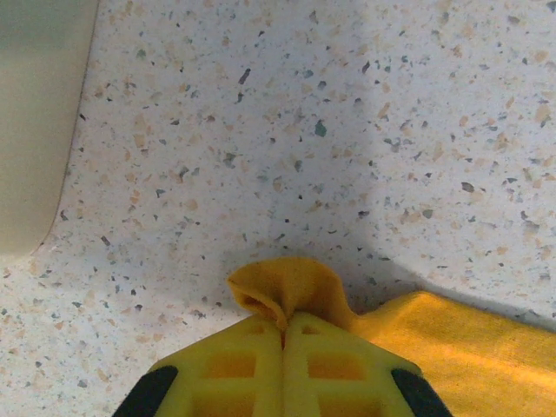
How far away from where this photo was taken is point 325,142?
9.6cm

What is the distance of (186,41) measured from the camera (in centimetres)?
9.7

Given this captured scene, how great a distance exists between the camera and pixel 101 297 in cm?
10.6

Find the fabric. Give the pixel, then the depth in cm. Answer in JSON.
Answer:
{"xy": [287, 287], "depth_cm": 9.2}

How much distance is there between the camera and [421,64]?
0.303ft

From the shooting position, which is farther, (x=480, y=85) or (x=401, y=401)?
(x=480, y=85)

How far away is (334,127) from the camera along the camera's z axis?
0.314ft

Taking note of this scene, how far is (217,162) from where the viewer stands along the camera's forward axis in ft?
0.33

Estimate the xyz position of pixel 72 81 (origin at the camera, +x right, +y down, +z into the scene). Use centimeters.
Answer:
(-5.8, -3.6, 9.4)

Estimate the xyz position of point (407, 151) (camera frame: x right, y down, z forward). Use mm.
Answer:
(36, -16, 95)

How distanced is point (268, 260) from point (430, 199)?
50mm

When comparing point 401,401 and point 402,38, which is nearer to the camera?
point 401,401

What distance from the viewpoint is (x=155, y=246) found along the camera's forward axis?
0.337 feet

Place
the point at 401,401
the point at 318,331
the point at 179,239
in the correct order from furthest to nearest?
the point at 179,239
the point at 318,331
the point at 401,401

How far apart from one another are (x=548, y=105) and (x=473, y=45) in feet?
0.09

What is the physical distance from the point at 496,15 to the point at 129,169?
0.365 feet

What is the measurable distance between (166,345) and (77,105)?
0.08 meters

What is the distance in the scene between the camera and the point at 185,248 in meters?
0.10
